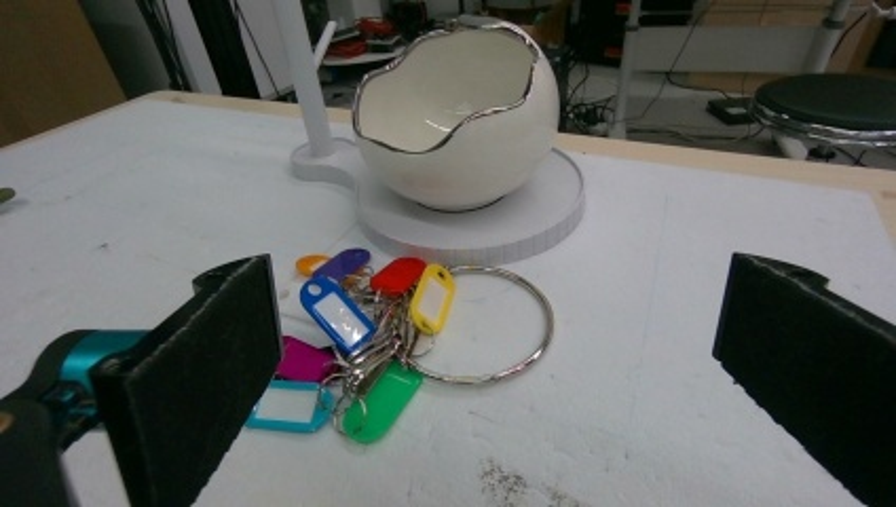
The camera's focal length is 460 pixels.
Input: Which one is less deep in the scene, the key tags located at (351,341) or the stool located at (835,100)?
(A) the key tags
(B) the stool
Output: (A) the key tags
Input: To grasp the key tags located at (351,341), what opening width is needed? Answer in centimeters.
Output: 2.0 centimeters
